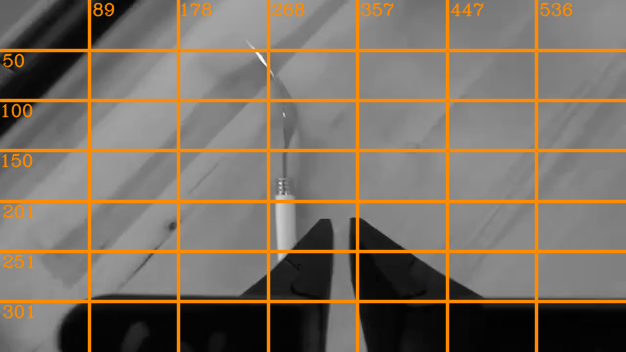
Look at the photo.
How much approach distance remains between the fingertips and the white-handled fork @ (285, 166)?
Around 0.078 m
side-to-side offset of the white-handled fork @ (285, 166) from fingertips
Left 0.028 m
